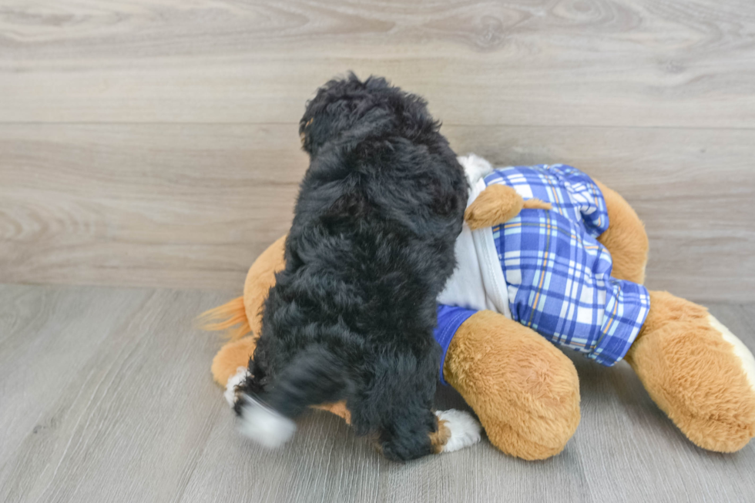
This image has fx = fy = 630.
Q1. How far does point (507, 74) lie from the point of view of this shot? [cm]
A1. around 70cm

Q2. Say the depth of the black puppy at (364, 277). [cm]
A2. around 48cm

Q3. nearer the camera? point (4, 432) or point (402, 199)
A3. point (402, 199)

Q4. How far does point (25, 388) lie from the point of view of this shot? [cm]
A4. around 68cm

